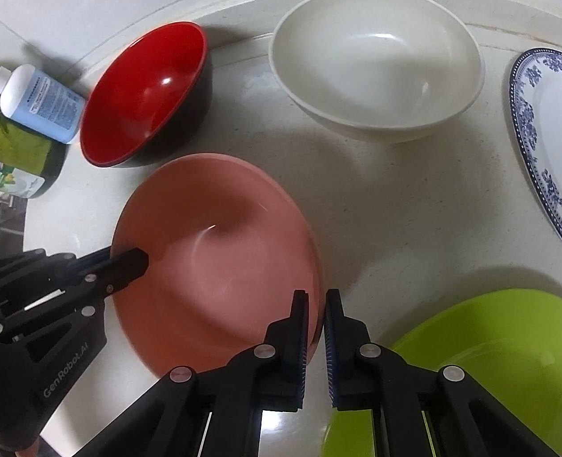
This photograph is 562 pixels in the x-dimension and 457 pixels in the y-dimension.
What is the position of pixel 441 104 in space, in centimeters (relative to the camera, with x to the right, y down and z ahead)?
(9.1, -7.2, 12.7)

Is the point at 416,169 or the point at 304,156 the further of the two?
the point at 304,156

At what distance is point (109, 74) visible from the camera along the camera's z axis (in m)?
0.17

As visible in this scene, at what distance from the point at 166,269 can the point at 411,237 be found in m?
0.16

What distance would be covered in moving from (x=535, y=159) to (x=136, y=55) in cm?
31.6

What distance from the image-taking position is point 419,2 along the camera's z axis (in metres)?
0.12

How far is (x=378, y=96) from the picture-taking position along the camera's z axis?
0.16 meters

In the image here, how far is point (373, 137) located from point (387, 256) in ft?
0.23

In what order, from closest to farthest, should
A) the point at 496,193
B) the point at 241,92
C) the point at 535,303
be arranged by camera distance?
the point at 535,303, the point at 496,193, the point at 241,92

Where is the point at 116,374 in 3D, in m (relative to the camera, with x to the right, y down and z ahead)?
(-0.160, 0.136, 0.198)

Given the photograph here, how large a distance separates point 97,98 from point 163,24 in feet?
0.31

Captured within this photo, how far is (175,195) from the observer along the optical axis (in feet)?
0.50

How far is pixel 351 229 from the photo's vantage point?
162 mm

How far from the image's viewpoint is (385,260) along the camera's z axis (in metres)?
0.15

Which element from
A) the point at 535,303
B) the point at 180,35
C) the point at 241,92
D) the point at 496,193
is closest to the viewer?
the point at 535,303

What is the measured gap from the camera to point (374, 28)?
0.494 feet

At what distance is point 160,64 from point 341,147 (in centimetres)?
16.5

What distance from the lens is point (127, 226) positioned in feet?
0.49

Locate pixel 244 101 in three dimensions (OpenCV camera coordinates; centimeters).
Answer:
(-3.0, -9.9, 19.7)

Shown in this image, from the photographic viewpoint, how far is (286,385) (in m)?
0.07

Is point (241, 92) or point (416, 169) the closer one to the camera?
point (416, 169)

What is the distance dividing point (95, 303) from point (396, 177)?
184 millimetres

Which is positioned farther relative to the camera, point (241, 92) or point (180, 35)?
point (241, 92)
